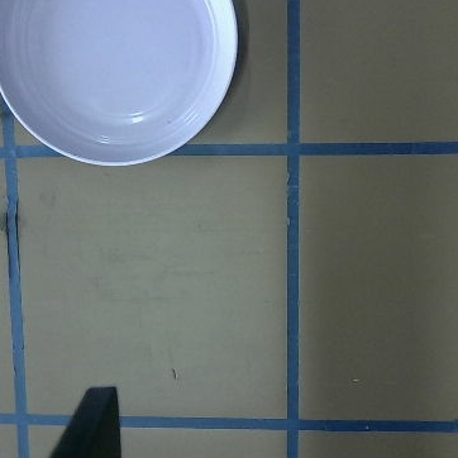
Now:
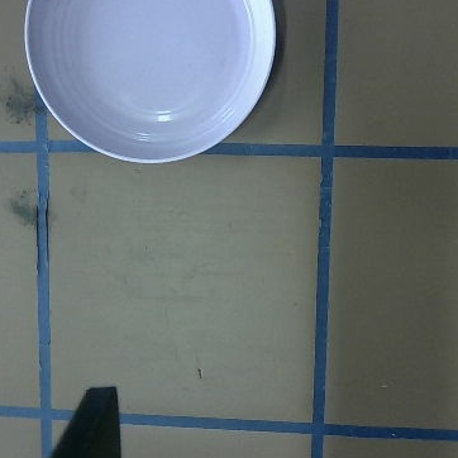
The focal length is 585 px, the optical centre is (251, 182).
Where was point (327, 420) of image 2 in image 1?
[301, 416]
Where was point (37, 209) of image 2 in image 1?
[6, 215]
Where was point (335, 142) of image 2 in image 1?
[301, 140]
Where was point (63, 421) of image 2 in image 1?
[44, 426]
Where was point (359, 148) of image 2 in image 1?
[325, 146]
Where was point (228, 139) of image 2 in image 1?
[194, 140]
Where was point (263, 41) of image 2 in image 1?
[226, 41]
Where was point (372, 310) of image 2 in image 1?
[342, 305]
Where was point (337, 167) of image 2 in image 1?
[303, 165]
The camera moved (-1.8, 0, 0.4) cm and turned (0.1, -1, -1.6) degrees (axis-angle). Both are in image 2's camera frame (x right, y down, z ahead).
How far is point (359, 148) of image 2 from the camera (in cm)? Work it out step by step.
In image 1: (325, 146)
Lens distortion: small
Without the rotation = (325, 146) rotated by (-0.1, 1, 1.6) degrees = (336, 149)
Shift in x = 336 - 359 = -23 px
Pixels from centre = 336 - 251 = 85 px
Depth = (focal length * move right - pixels from centre * move ahead) / shift = (585 * (-1.8) - 85 * 0.4) / (-23) = (-1053 - 34) / (-23) = -1087 / (-23) = 47.3 cm
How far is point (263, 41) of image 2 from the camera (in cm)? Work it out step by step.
In image 1: (226, 41)
Lens distortion: small
Without the rotation = (226, 41) rotated by (-0.1, 1, 1.6) degrees = (240, 42)
Shift in x = 240 - 263 = -23 px
Pixels from centre = 240 - 251 = -11 px
Depth = (focal length * move right - pixels from centre * move ahead) / shift = (585 * (-1.8) - (-11) * 0.4) / (-23) = (-1053 - (-4.4)) / (-23) = -1048.6 / (-23) = 45.6 cm
